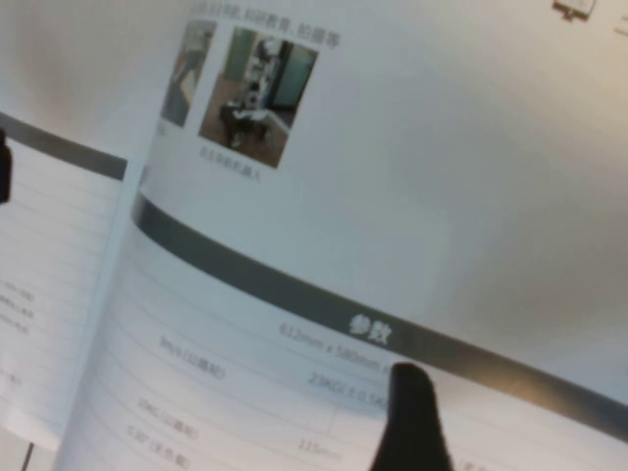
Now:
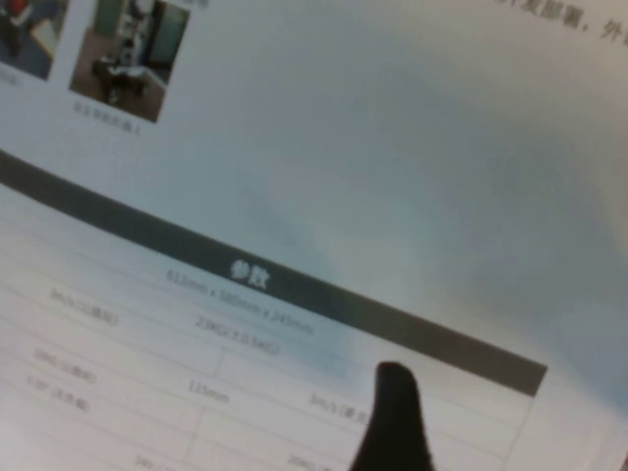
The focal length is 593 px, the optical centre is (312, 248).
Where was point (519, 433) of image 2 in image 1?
out of view
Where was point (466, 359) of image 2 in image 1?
out of view
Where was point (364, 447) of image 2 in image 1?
on the gripper
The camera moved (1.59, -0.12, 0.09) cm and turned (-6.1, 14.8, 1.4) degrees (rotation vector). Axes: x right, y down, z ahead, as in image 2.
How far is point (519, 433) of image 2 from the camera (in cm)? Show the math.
Match in image 1: out of view, so can't triangulate
Estimated depth ≈ 13.9 cm
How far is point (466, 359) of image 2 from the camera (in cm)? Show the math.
Match in image 1: out of view, so can't triangulate
Estimated depth ≈ 13.8 cm
